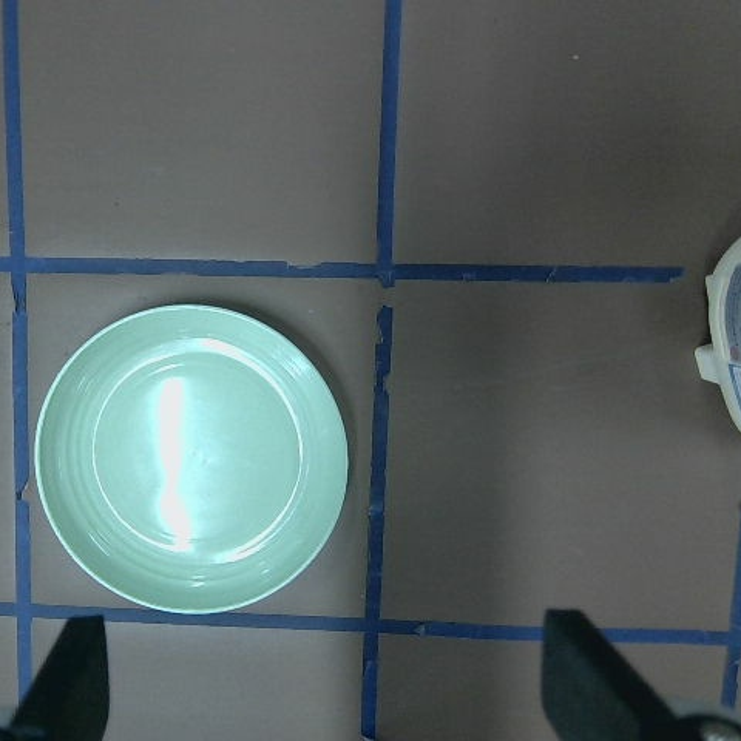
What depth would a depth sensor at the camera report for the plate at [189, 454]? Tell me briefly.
About 48.2 cm.
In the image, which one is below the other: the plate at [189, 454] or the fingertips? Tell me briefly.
In the image, the fingertips are below the plate at [189, 454].
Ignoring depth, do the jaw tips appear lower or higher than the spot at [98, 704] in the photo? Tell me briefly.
In the photo, the jaw tips appear higher than the spot at [98, 704].
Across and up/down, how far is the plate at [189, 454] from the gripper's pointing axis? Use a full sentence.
It's 6.3 cm left and 3.2 cm down in the gripper's frame.
